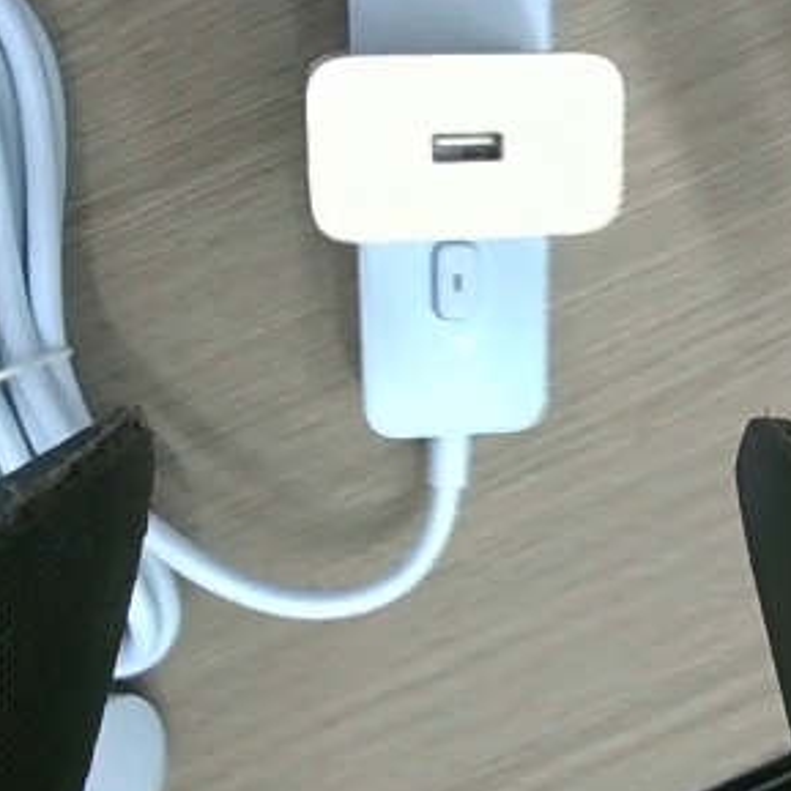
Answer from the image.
the white plug at (472,146) grasp width: 31 mm
the white plug at (472,146) long side: 54 mm
measured depth of the white plug at (472,146): 185 mm
